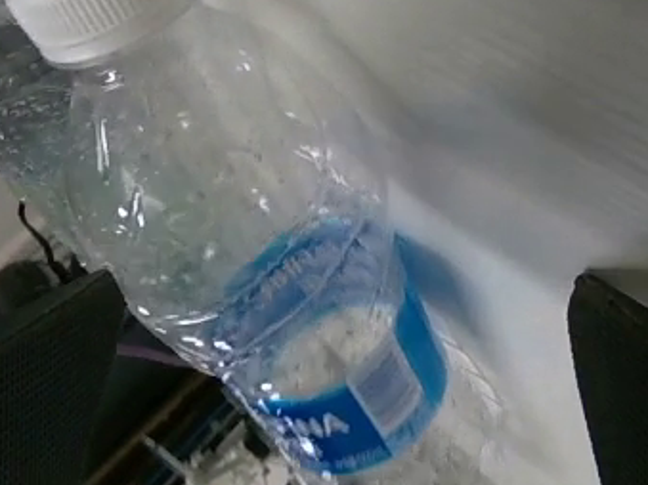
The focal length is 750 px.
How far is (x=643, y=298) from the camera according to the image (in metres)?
0.133

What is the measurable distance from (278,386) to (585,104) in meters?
0.102

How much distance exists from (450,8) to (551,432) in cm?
17.5

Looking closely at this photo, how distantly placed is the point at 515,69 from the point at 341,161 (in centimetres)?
5.8

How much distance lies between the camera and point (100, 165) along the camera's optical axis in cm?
15.4

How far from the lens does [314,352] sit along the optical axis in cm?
17.3

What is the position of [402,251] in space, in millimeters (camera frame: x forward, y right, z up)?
(217, 23, -2)

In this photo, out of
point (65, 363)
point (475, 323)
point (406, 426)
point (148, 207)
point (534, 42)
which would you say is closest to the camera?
point (534, 42)

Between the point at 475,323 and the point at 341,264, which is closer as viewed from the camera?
the point at 341,264

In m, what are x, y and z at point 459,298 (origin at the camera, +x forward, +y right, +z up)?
(0.211, 0.039, -0.016)

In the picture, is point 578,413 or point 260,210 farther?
point 578,413

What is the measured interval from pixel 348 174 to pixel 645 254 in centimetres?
6.6

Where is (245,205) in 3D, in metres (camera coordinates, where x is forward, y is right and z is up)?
(0.154, -0.016, 0.008)

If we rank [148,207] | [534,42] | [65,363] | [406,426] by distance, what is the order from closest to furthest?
[534,42] < [65,363] < [148,207] < [406,426]

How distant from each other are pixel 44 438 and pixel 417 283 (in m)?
0.132

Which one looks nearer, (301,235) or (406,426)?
(301,235)

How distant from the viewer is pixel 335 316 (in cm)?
17.1

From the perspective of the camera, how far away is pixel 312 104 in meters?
0.158

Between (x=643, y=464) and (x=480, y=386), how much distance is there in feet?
0.482

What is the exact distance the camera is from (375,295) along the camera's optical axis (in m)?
0.176

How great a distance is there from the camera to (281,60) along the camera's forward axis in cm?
15.9

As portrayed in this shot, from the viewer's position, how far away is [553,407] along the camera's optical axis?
22.3 centimetres

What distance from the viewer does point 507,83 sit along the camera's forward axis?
11.4 centimetres
